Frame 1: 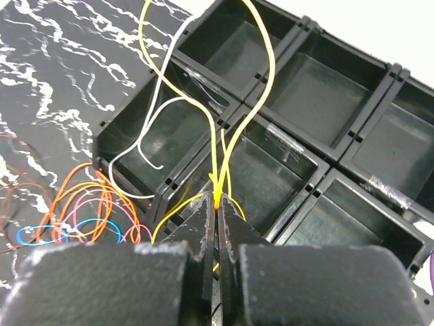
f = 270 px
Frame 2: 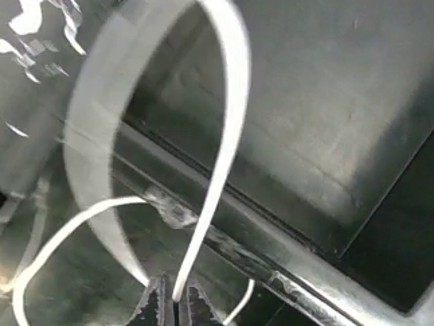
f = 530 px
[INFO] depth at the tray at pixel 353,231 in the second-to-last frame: 13 in
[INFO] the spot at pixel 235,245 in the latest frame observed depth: 6 in
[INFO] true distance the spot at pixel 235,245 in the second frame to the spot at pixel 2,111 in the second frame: 5 in
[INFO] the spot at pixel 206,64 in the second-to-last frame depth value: 16 in
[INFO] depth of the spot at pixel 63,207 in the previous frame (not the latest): 15 in
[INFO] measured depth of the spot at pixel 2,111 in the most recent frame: 9 in
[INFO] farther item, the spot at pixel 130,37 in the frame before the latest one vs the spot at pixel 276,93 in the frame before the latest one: the spot at pixel 130,37 in the frame before the latest one
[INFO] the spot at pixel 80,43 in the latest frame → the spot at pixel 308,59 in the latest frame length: 4 in
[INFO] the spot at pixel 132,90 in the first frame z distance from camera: 16 in
